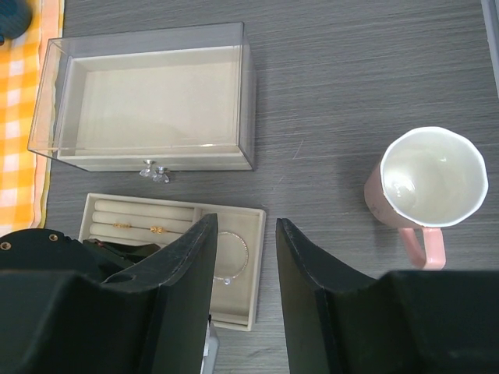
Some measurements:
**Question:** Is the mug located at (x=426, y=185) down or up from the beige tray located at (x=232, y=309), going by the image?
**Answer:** Up

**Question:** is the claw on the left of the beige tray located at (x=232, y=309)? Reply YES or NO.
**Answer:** NO

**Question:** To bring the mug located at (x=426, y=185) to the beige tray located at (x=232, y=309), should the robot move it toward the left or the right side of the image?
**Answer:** Left

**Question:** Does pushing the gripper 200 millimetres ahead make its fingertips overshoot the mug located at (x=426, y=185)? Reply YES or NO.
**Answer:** YES

